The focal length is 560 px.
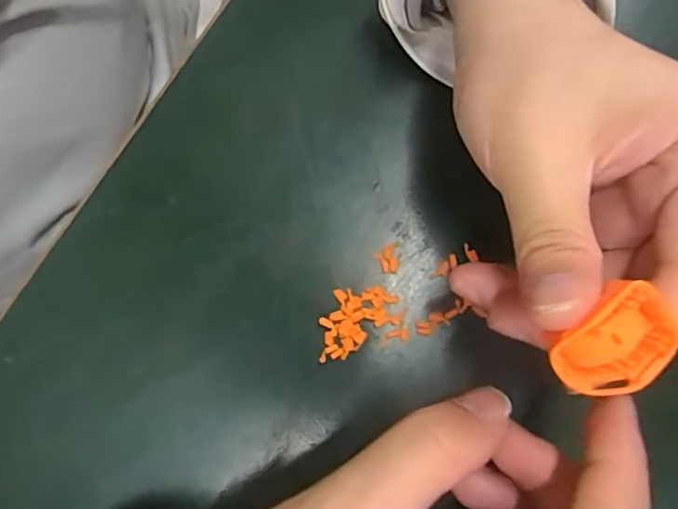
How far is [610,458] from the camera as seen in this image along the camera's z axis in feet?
0.461

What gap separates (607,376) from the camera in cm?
14.0

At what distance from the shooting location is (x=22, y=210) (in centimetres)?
30.7

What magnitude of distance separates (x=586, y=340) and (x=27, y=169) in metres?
0.286

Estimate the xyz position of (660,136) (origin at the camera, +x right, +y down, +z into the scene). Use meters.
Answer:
(0.085, -0.031, 0.150)

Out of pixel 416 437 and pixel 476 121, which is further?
pixel 476 121

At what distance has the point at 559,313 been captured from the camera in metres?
0.132

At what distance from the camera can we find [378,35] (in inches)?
10.21

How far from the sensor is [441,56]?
0.810 ft

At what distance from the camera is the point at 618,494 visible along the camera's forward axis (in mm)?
133

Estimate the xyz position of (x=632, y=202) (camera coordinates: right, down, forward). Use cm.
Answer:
(8.5, -1.5, 16.5)

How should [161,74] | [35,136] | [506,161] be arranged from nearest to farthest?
[506,161] → [35,136] → [161,74]

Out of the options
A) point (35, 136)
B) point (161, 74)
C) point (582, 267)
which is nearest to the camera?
point (582, 267)

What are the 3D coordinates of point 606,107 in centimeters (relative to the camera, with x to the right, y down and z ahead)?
(7.3, -4.0, 15.5)

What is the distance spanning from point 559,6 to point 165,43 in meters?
0.285

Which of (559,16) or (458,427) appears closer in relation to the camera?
(458,427)

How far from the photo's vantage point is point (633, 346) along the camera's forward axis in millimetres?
138

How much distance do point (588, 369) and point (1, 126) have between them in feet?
0.944

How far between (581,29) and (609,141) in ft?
0.137

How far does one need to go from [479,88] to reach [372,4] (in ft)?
0.377

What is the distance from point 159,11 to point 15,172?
0.165 meters

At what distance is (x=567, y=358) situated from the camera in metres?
0.140
